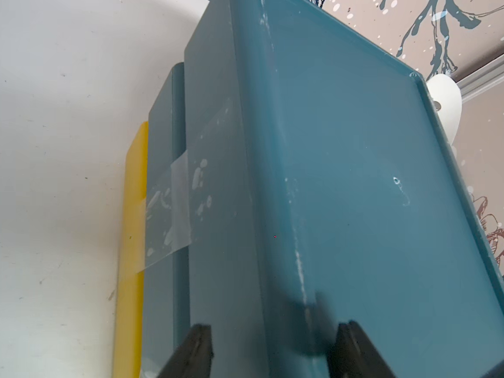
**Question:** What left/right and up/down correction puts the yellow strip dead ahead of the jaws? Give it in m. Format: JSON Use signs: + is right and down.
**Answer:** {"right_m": -0.106, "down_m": 0.113}

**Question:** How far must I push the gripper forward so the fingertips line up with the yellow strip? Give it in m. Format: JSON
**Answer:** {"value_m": 0.068}

